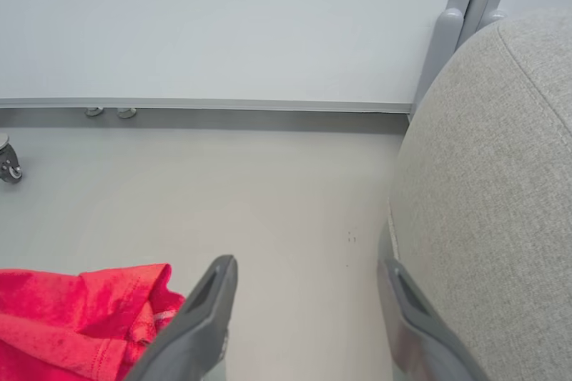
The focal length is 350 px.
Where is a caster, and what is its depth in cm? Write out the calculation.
Pixel: (3, 166)
Edge pixels: (2, 179), (8, 143)
Size in the image = √((8 - 2)² + (179 - 143)²) = 36 px
Real size ≈ 6.3 cm
Depth = focal length · real size / size in the image = 350 · 6.3 / 36 = 61.2 cm
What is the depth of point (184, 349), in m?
0.076
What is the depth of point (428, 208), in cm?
29.8
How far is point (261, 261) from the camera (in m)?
0.525
